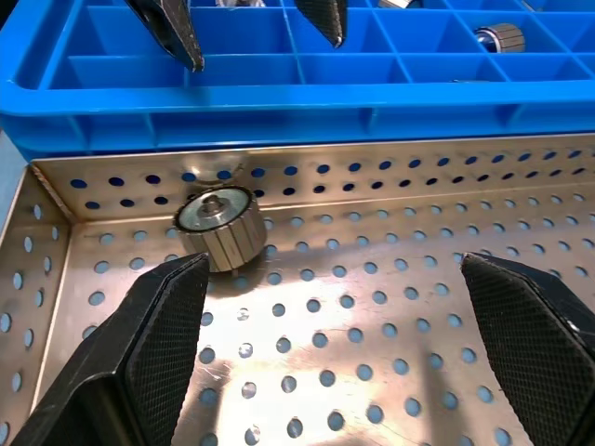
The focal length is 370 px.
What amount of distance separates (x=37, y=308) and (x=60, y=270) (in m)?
0.02

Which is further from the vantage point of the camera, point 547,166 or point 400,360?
point 547,166

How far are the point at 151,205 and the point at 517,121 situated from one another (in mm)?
173

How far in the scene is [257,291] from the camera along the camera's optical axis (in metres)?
0.16

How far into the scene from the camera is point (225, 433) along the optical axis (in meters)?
0.12

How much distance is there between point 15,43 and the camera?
151 mm

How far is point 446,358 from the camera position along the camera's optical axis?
5.77 inches

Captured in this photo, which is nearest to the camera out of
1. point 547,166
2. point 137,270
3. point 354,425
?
point 354,425

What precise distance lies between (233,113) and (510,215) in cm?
15.2

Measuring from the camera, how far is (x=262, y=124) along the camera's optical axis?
0.492 feet

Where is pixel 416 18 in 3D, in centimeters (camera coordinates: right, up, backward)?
(7.8, 13.2, -22.9)

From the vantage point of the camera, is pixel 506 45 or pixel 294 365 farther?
pixel 506 45

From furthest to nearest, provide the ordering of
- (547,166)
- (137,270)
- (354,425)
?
(547,166) → (137,270) → (354,425)

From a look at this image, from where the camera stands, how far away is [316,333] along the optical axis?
14.8cm

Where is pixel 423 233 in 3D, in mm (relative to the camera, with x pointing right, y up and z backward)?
(64, -4, -181)

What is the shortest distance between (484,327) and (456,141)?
9.9cm

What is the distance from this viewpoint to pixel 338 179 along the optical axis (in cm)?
17.1

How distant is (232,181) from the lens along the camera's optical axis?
0.16 meters

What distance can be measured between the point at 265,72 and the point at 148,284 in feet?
0.50

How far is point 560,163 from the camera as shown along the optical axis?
0.19 metres

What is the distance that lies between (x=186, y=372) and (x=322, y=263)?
0.311 feet

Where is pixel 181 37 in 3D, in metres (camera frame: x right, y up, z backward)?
(-0.033, 0.056, -0.106)

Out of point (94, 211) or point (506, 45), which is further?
point (506, 45)
